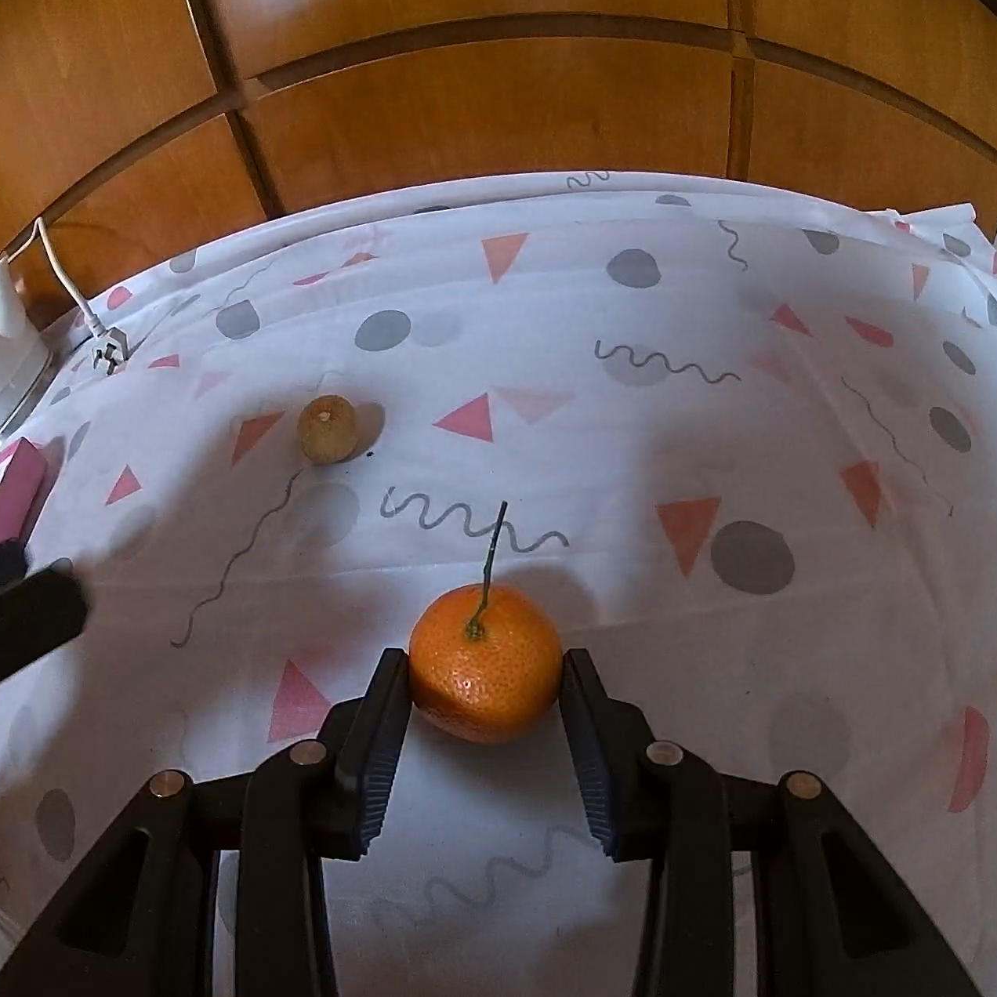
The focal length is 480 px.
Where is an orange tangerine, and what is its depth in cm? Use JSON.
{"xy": [485, 661], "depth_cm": 10.5}
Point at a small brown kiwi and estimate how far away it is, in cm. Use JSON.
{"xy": [327, 426], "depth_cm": 17.6}
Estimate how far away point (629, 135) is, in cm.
26.5
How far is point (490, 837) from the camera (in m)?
0.109
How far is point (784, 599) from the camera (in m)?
0.133
